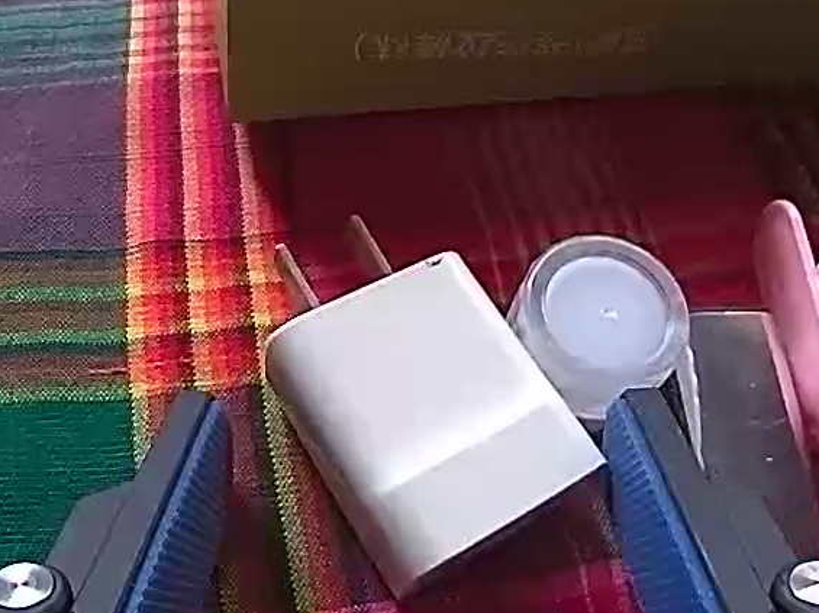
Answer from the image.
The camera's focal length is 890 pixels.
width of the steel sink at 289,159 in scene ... no steel sink in view
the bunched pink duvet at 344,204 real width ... no bunched pink duvet in view
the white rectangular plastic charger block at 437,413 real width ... 0.034 m
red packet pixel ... not in this picture
